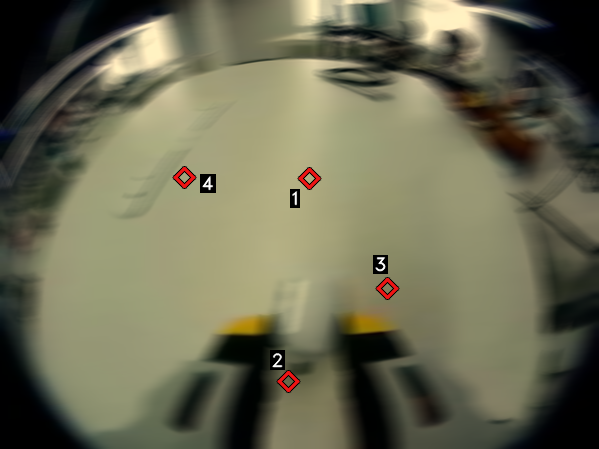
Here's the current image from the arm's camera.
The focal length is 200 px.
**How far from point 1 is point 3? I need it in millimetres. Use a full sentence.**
The estimated distance from point 1 to point 3 is 130 millimetres.

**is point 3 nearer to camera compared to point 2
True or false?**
False

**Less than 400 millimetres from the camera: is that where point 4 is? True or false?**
True

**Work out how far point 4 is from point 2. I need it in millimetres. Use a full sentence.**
Measured in 3D, the distance from point 4 to point 2 is 247 millimetres.

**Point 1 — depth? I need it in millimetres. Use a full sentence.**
The camera is separated from point 1 by 199 millimetres.

